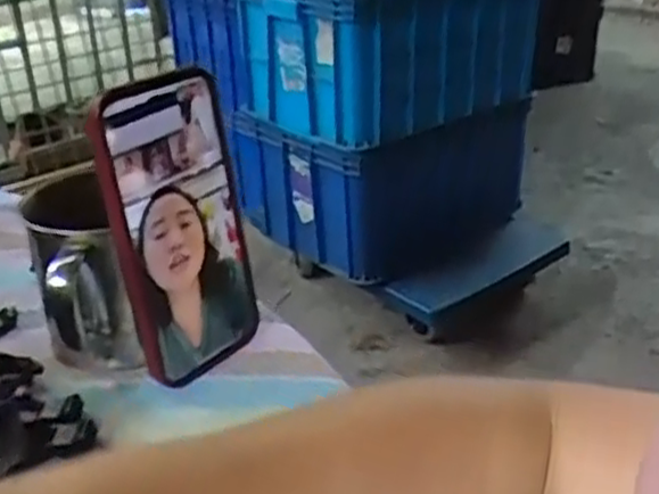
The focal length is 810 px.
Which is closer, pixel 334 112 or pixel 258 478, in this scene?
pixel 258 478

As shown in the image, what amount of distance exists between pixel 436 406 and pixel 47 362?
0.833ft

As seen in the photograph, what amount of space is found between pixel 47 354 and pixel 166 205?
12.6cm

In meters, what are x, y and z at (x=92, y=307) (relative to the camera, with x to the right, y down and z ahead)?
(-0.130, 0.033, 0.448)

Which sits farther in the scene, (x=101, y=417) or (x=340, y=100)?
(x=340, y=100)

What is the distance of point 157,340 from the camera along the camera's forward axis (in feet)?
1.398

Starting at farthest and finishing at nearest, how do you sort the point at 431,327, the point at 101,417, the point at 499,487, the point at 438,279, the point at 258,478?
the point at 438,279 → the point at 431,327 → the point at 101,417 → the point at 499,487 → the point at 258,478

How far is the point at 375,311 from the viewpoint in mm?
1985

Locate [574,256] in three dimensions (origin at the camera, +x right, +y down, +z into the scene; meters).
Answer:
(0.680, 0.027, 2.218)

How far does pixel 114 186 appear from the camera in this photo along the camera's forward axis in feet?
1.292

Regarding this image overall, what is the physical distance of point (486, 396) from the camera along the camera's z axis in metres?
0.314

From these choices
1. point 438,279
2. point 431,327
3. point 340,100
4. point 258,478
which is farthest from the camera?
point 438,279

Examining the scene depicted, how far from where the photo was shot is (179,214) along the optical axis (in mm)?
423

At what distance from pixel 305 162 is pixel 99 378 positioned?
1.398 metres

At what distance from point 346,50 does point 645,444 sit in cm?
133.9

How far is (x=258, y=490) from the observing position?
0.259 m

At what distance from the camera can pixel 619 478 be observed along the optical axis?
11.88 inches

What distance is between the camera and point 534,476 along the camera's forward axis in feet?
1.002

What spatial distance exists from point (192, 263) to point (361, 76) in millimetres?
1201

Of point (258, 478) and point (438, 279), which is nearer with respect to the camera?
point (258, 478)

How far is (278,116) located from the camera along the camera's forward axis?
73.12 inches

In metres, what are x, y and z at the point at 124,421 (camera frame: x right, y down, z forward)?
(-0.104, 0.089, 0.416)

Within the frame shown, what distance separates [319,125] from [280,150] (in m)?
0.208
